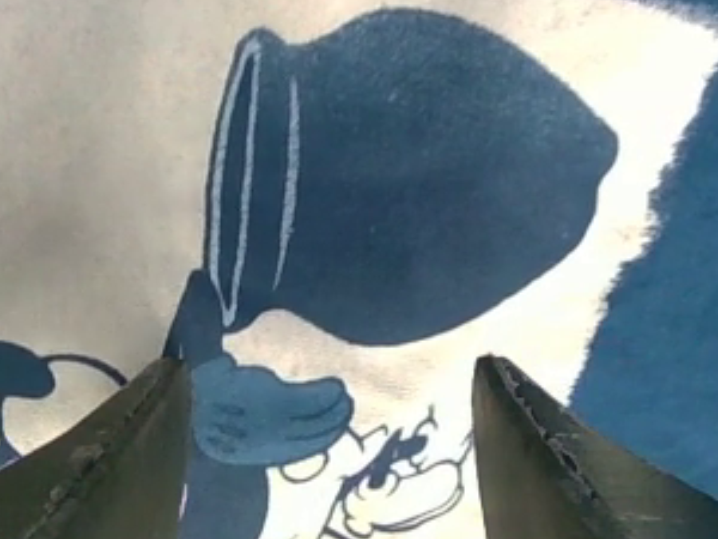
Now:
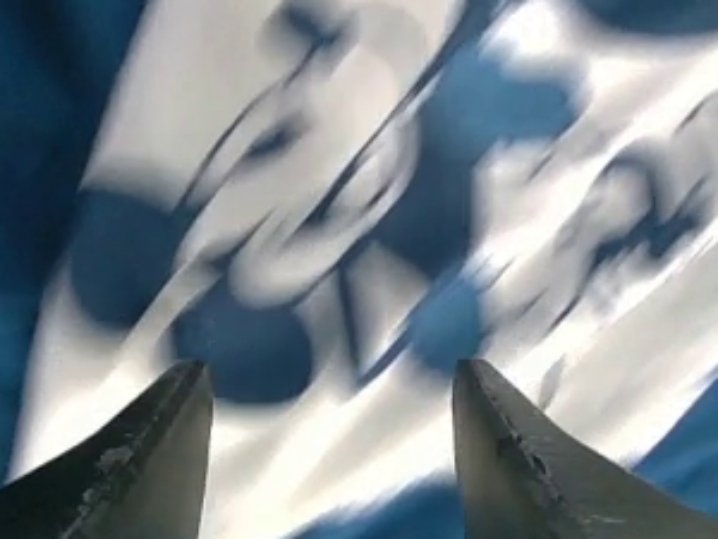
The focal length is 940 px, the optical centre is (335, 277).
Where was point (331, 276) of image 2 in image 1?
moved
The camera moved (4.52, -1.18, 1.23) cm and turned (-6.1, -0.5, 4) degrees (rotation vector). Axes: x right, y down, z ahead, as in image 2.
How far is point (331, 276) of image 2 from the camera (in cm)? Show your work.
Match in image 1: it moved, so can't triangulate
Depth by eye ≈ 17.4 cm
